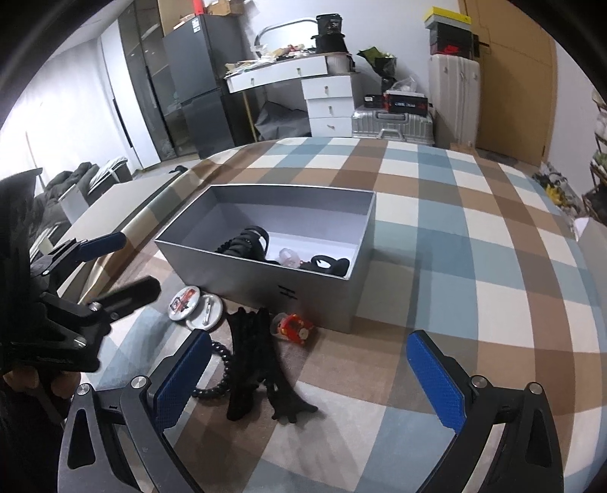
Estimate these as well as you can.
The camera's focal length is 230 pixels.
The spot at pixel column 354, row 117 appears at a camera distance of one hundred twelve centimetres.
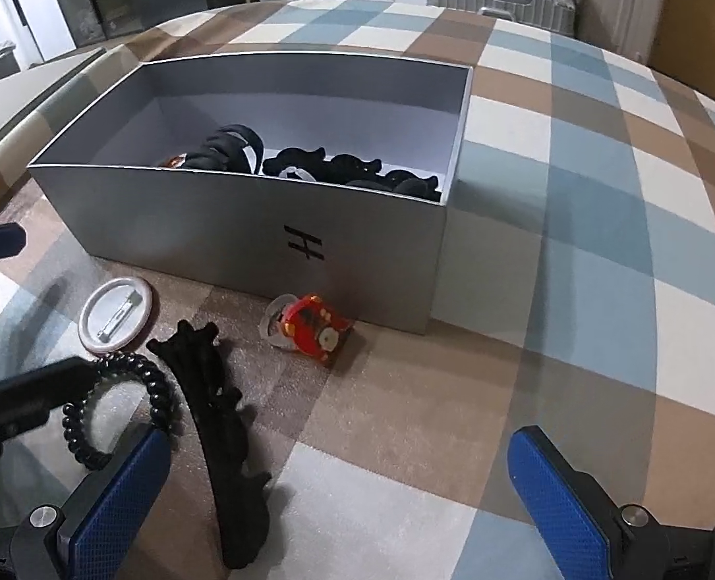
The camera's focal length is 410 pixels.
The spot at pixel column 160, row 51 appears at a camera distance of thirty-four centimetres.
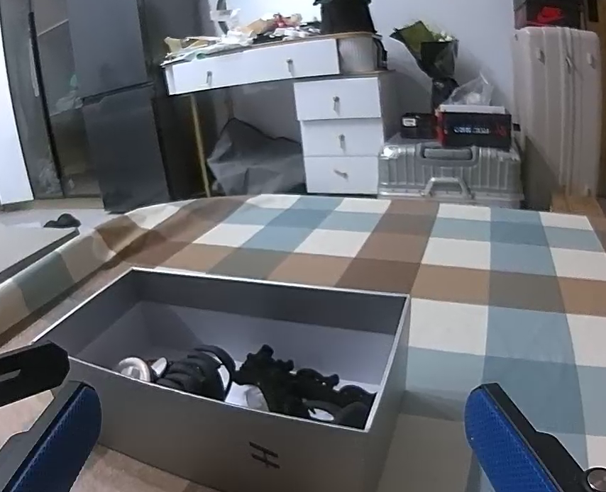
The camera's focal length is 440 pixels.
The spot at pixel column 57, row 142 appears at a camera distance of two hundred thirty centimetres.
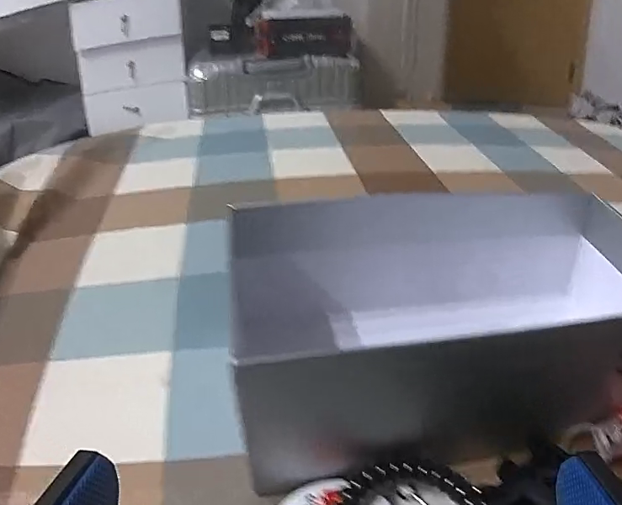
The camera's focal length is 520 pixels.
The spot at pixel column 287, row 262 appears at a camera distance of twenty-three centimetres.
